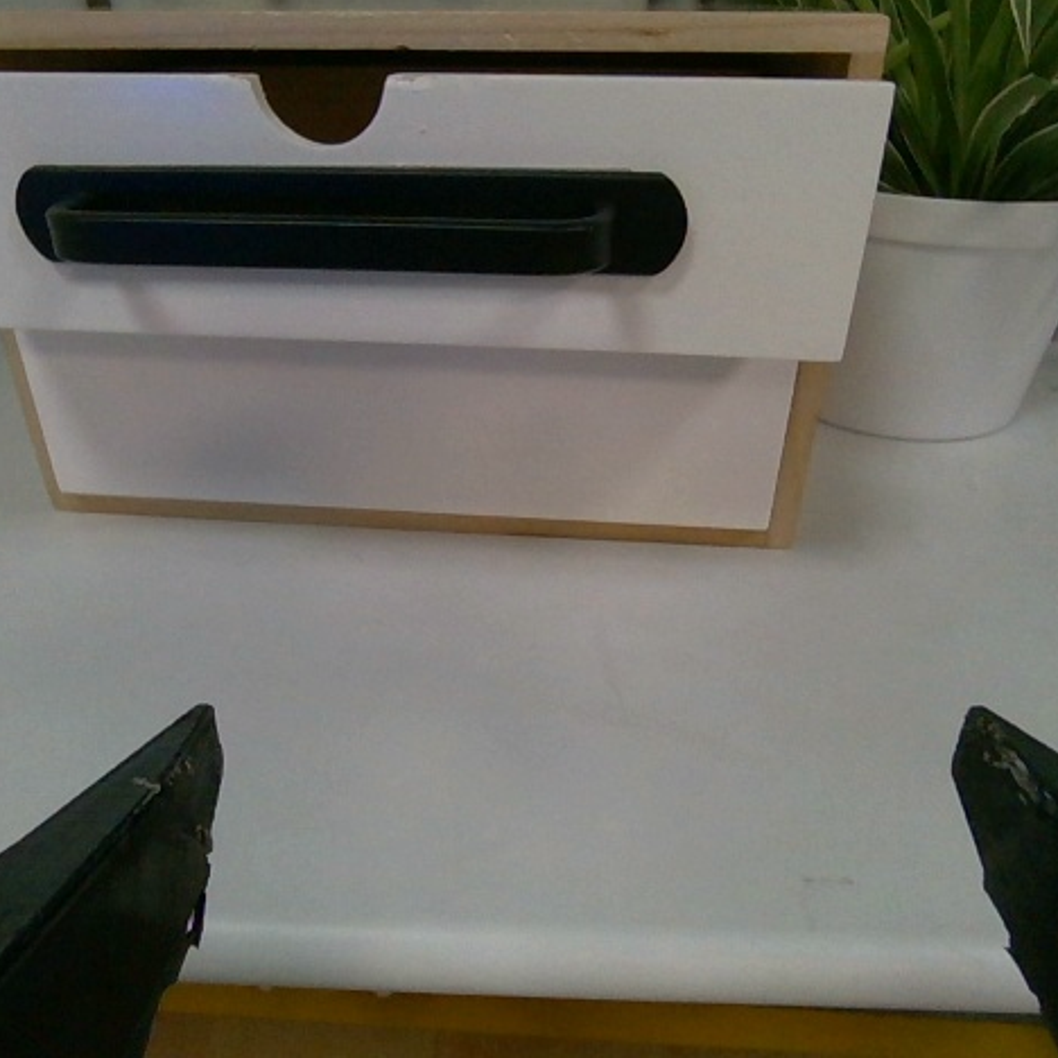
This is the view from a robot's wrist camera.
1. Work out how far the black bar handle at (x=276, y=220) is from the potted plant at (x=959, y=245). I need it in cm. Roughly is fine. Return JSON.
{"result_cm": 33}
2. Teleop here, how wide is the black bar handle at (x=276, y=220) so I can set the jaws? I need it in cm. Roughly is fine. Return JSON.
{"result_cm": 3}
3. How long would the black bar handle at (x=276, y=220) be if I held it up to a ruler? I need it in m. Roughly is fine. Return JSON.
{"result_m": 0.22}
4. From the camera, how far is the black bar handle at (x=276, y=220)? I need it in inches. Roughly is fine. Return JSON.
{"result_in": 11}
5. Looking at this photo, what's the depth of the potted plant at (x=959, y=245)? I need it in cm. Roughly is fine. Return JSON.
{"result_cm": 42}
